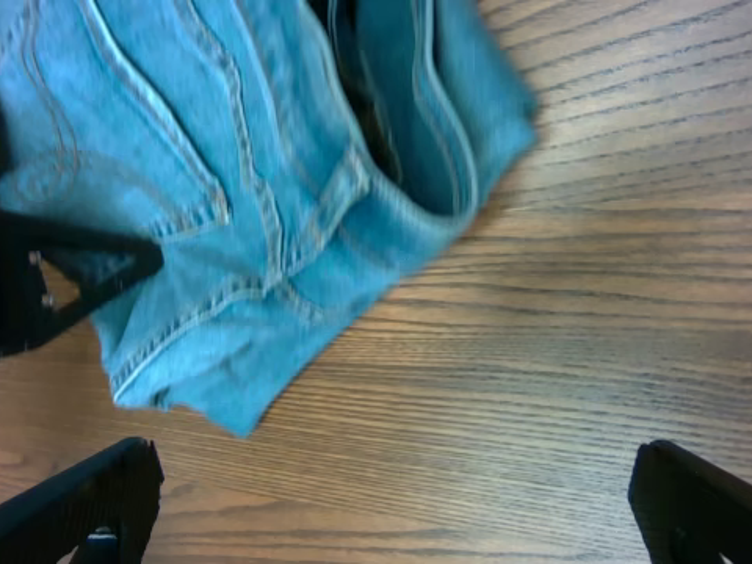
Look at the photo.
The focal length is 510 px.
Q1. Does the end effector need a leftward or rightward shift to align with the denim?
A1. Left

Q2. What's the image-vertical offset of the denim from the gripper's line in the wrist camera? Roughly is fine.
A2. 3 centimeters up

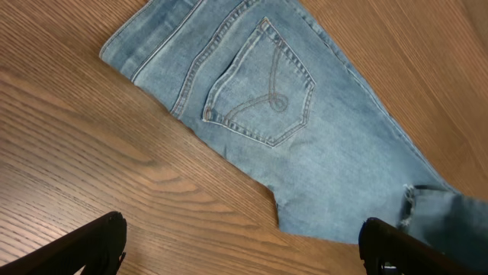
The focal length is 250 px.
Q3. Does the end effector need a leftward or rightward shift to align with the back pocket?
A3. Right

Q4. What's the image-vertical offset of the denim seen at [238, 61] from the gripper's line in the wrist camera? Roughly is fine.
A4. 2 centimeters up

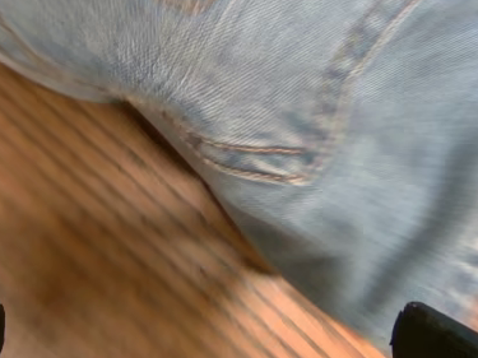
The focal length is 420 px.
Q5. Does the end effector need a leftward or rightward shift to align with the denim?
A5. Right

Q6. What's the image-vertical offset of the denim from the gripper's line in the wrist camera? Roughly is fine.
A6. 3 centimeters up

